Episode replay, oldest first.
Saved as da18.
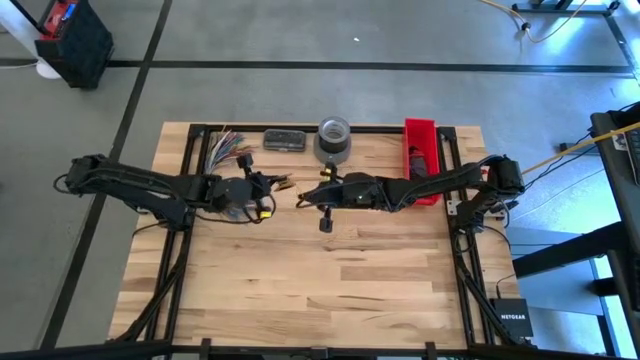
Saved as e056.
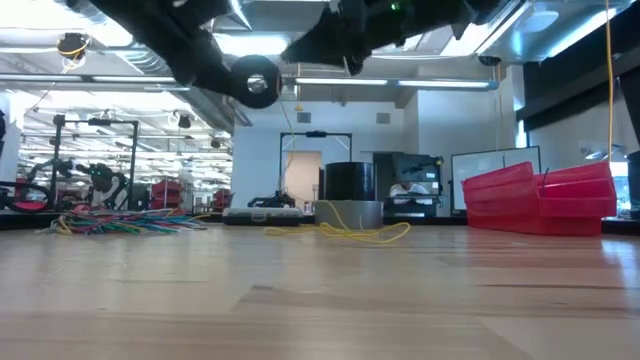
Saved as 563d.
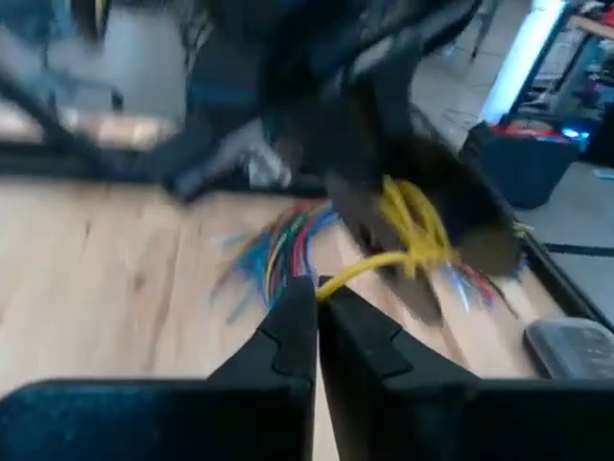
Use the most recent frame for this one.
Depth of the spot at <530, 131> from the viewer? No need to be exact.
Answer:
Around 203 cm.
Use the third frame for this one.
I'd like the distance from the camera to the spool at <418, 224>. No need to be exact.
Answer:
18 cm from the camera.
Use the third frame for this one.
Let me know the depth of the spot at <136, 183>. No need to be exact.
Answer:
48 cm from the camera.
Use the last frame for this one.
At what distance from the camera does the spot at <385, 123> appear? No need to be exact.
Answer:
Around 18 cm.
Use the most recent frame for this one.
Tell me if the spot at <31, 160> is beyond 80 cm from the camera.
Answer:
no
